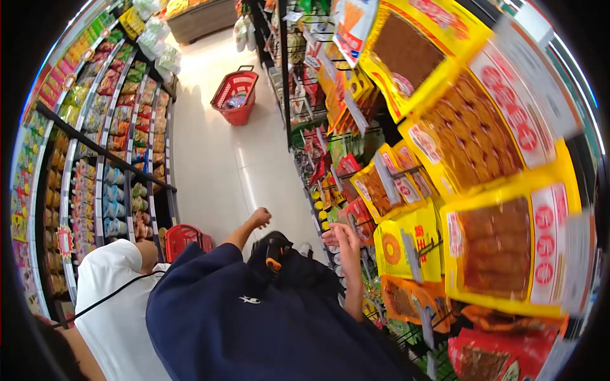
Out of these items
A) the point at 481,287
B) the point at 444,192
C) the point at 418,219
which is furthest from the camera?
the point at 418,219

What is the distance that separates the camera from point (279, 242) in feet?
2.213

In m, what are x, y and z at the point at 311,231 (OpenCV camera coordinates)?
(0.006, 0.214, 1.498)

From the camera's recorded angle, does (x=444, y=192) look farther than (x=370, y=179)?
No

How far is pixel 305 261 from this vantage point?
66.7cm

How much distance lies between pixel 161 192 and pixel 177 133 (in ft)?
2.246

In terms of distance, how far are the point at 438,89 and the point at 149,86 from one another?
2.271 m

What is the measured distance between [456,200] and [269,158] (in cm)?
161.5

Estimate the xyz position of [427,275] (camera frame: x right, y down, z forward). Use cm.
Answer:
(26.6, 16.6, 37.0)

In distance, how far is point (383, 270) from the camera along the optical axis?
565 mm

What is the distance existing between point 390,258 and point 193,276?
1.619ft

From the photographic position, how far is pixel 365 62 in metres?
0.309

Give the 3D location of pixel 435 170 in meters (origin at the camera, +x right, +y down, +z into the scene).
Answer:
(0.213, -0.056, 0.284)

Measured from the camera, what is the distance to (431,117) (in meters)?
0.240

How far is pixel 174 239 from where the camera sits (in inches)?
46.28

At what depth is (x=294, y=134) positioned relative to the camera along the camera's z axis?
1497mm

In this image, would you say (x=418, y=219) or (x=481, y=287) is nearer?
(x=481, y=287)

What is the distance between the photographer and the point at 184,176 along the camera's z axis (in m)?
1.531

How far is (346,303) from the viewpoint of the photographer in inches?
16.95

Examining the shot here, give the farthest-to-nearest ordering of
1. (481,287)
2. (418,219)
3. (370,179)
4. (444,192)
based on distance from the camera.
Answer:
1. (370,179)
2. (418,219)
3. (444,192)
4. (481,287)

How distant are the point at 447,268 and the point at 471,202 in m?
0.128

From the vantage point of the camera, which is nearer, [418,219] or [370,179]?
[418,219]

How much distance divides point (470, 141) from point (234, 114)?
161.9 cm
